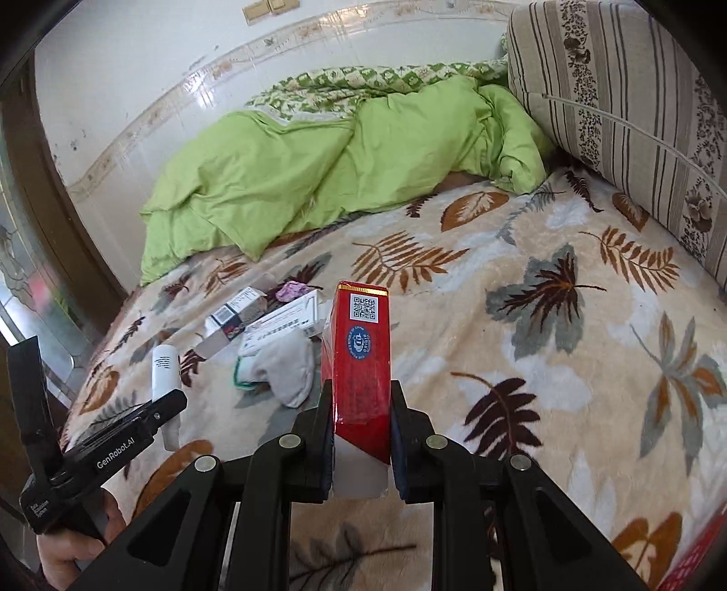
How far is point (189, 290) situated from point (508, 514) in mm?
622

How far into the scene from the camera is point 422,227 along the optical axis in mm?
417

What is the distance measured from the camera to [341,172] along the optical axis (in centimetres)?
51.6

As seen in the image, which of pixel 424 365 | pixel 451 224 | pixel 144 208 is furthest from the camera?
pixel 144 208

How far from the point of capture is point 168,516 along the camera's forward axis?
1.64 inches

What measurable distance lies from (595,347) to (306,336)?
263 millimetres

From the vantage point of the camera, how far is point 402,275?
333mm

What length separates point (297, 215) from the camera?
1.718 feet

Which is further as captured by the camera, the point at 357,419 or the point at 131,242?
the point at 131,242

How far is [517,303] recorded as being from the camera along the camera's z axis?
0.246 meters

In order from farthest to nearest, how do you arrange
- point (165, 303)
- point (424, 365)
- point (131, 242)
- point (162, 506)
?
point (131, 242), point (165, 303), point (424, 365), point (162, 506)

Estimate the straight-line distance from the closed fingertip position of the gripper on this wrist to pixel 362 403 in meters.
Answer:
0.034

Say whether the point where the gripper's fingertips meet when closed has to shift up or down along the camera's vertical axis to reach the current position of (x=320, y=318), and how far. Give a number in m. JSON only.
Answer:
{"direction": "up", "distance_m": 0.032}

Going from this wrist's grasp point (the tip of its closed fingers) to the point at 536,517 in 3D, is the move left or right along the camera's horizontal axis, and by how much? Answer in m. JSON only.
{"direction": "right", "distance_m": 0.039}

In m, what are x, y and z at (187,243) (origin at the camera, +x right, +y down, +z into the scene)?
(-0.389, -0.160, 0.537)

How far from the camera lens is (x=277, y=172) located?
1.590 ft

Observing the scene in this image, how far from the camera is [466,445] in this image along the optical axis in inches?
6.56

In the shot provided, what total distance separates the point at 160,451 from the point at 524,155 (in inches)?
27.56

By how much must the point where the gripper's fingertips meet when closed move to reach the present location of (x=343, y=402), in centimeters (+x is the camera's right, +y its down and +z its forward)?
(-0.6, -0.6, -3.4)

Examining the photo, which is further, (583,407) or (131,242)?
(131,242)

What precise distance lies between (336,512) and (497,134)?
2.243 feet

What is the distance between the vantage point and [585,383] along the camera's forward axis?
160mm

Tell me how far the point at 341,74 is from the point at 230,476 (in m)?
0.812

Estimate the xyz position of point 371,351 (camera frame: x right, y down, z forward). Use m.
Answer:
(0.005, 0.014, 0.104)

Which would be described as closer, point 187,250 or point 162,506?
point 162,506

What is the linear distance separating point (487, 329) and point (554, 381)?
82 mm

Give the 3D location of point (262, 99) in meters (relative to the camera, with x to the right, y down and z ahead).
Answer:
(-0.252, -0.564, 0.542)
